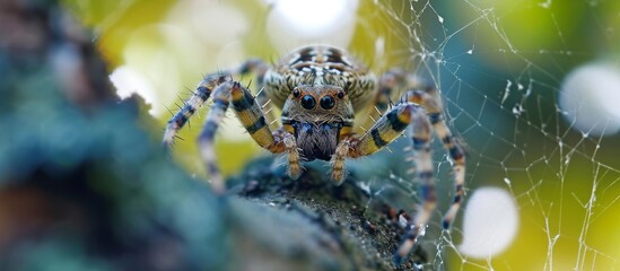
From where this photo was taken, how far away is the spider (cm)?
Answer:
approx. 8.9 centimeters
